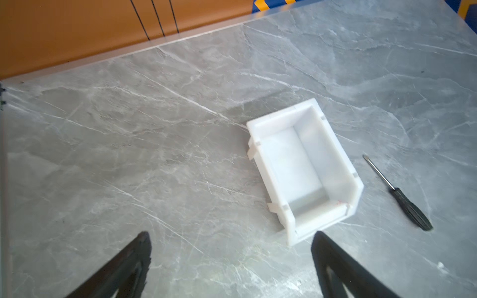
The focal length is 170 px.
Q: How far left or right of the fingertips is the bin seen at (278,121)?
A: 2.9 in right.
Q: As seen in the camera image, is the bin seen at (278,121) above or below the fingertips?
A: Above.
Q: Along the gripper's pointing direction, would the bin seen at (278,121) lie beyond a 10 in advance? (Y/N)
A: N.
